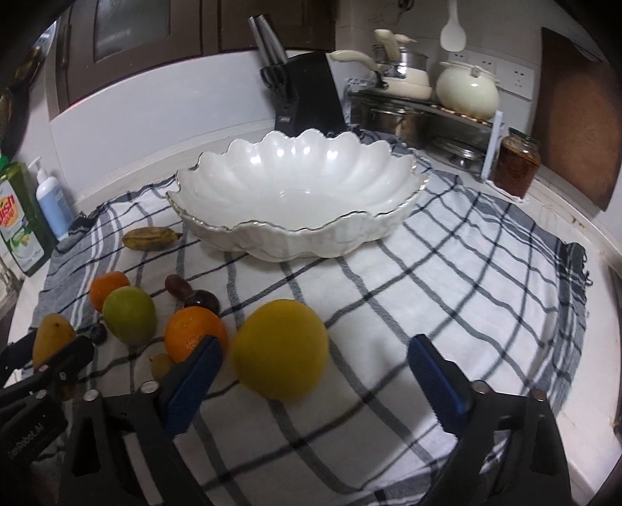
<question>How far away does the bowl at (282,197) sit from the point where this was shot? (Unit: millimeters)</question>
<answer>314 millimeters.</answer>
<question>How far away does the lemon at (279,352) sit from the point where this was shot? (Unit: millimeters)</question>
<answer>113 millimeters.</answer>
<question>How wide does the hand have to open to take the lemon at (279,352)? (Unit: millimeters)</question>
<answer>50 millimeters.</answer>
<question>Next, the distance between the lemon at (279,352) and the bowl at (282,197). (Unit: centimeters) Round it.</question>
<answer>24 centimeters.</answer>
